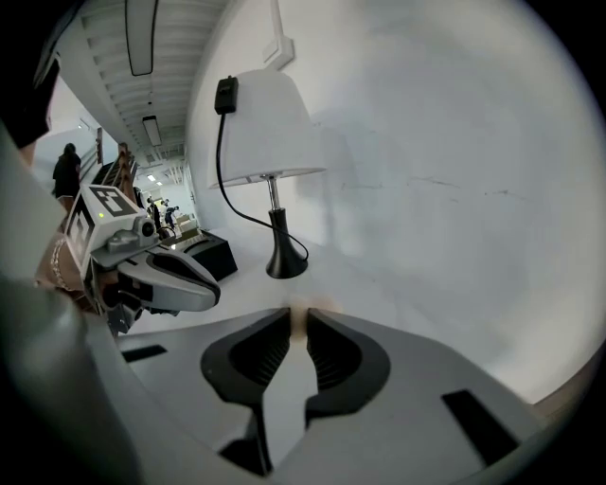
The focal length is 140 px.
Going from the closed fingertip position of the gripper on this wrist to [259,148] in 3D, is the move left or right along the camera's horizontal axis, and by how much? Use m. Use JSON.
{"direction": "left", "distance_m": 0.037}

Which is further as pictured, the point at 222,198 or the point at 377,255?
the point at 222,198

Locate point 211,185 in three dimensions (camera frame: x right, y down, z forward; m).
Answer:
(-0.120, -0.073, 0.170)

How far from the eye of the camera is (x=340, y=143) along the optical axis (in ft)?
0.839

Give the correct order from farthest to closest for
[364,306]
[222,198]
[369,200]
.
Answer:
1. [222,198]
2. [369,200]
3. [364,306]

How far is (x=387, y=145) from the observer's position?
195mm

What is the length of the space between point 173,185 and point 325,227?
16.948 feet

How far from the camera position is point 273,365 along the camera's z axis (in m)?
0.078

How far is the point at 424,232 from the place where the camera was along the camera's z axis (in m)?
0.199

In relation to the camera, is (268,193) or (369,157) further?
(268,193)

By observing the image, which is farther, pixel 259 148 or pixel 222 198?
pixel 222 198

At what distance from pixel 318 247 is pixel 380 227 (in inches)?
7.07

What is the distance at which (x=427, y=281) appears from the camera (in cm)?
21.4

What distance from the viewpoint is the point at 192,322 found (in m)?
0.196

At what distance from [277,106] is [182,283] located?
227 mm

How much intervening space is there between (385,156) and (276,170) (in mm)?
195

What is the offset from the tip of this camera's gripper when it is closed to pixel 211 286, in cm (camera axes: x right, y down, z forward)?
(-8.6, -0.3, 2.6)

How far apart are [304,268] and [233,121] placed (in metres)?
0.282

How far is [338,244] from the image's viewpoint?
357mm

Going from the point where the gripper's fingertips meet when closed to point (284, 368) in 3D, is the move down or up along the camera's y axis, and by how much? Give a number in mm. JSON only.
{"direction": "down", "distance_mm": 102}

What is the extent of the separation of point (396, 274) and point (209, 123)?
4.602 feet

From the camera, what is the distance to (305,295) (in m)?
0.245

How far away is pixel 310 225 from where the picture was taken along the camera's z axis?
413mm

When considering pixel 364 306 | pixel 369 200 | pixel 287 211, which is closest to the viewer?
pixel 364 306

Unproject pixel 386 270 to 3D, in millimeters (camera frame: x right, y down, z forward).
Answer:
(186, 67, 274)

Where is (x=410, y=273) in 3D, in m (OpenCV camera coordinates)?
(0.218, 0.068, 0.237)

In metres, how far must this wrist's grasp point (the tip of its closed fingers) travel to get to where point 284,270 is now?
0.188
